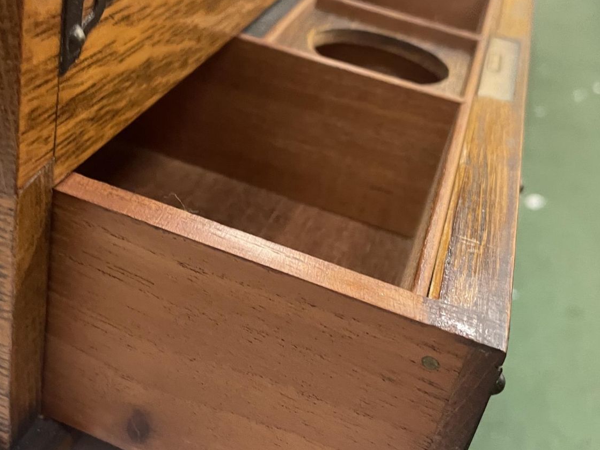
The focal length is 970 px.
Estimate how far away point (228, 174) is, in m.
0.383
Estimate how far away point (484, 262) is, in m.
0.260
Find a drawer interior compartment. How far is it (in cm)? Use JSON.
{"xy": [292, 155], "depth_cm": 37.0}
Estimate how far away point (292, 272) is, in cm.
24.3
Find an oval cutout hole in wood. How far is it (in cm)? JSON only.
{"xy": [380, 54], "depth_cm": 42.2}
